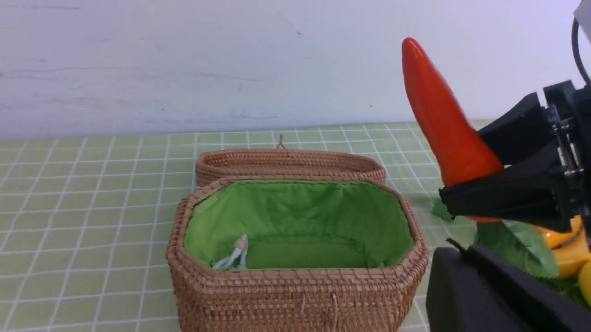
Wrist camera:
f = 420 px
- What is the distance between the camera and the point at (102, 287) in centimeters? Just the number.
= 50.4
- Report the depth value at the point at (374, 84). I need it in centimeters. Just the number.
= 81.9
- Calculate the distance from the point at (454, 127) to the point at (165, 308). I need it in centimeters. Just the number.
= 38.8
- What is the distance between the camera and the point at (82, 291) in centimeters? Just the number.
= 49.7
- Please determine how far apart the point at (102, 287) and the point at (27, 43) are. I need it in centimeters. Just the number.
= 40.9
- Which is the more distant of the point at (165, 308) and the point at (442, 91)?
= point at (165, 308)
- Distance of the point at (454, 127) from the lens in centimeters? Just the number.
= 26.1
